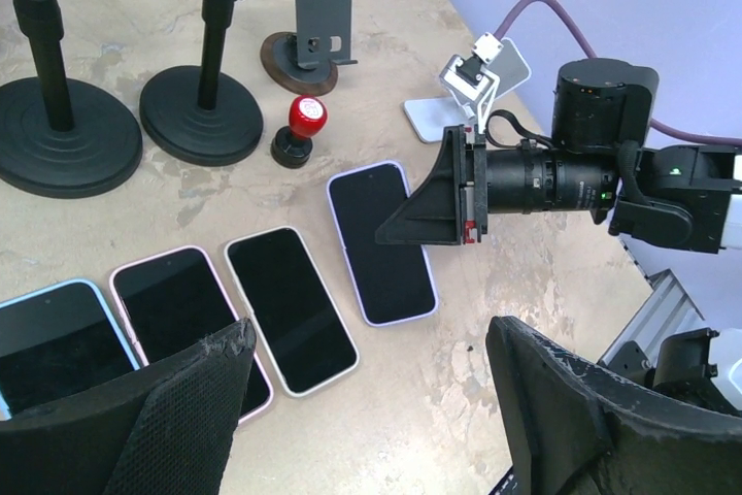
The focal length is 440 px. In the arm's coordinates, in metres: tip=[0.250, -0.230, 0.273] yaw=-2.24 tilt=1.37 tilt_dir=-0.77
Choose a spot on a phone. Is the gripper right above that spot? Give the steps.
Phone: at (307, 340)
Spot straight below the gripper: (242, 426)
Gap right in the picture ≈ 0.042 m
Gap up in the picture ≈ 0.073 m
Picture right, in the arm's axes = (cos(yaw), sin(yaw)) = (cos(-2.24), sin(-2.24)) = (-0.620, -0.784)
Picture up, in the arm's axes = (-sin(yaw), cos(yaw)) = (0.784, -0.620)
Move = gap right × picture right + gap up × picture up = 0.042 × (-0.620, -0.784) + 0.073 × (0.784, -0.620) = (0.031, -0.078) m
Target = tip + move = (0.250, -0.230) + (0.031, -0.078) = (0.281, -0.308) m
Length of the move = √(0.031² + (-0.078)²) = 0.084 m
Lined up (within 0.02 m)? 0.084 ≥ 0.02, so no
